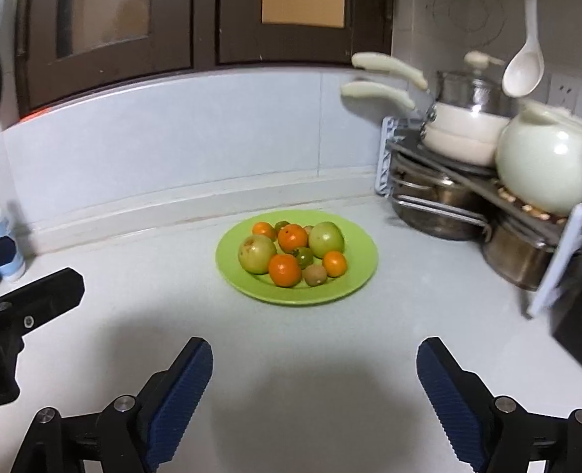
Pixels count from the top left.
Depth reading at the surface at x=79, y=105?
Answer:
375 millimeters
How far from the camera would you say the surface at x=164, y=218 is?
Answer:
507 millimeters
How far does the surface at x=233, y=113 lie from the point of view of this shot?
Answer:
472 millimeters
